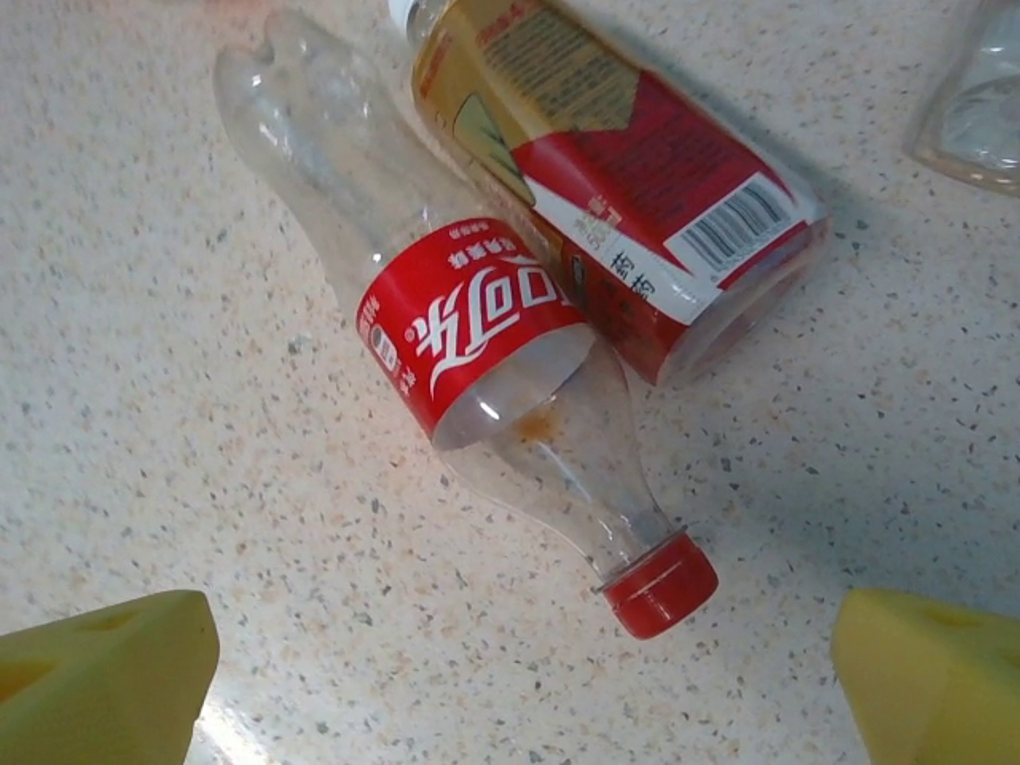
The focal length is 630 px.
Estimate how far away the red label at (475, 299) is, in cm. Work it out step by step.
Actual span ≈ 5.5 cm
Edge pixels: (384, 369), (531, 257)
Apparent span = sqrt((531 - 384)^2 + (369 - 257)^2) = 185 px
Depth = focal length * actual span / apparent span = 630 * 5.5 / 185 = 18.7 cm
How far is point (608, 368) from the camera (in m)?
0.185
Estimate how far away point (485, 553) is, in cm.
21.4
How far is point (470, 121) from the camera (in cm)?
20.1
